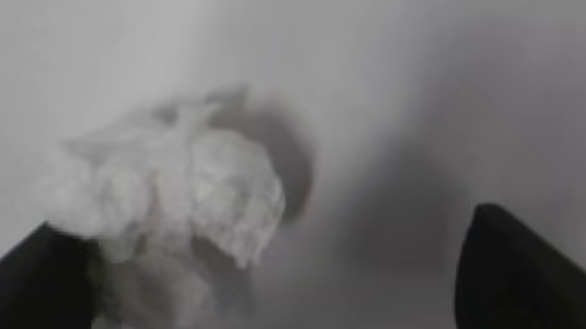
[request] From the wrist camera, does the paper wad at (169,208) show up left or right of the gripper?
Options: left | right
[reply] left
